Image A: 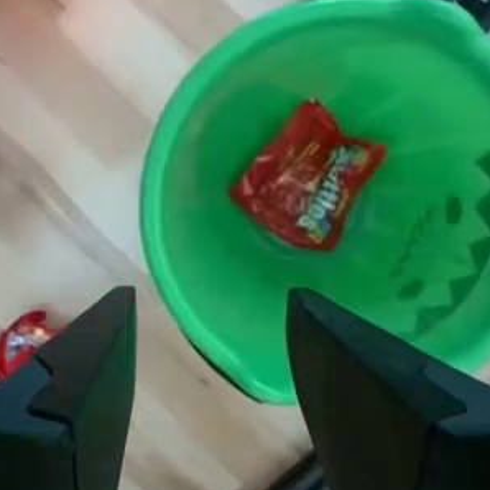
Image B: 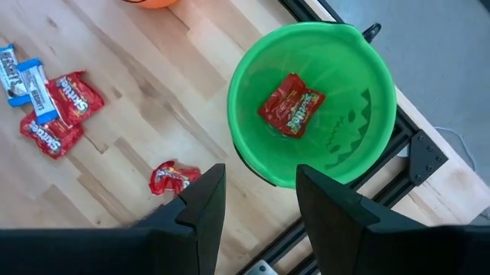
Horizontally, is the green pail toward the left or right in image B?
right
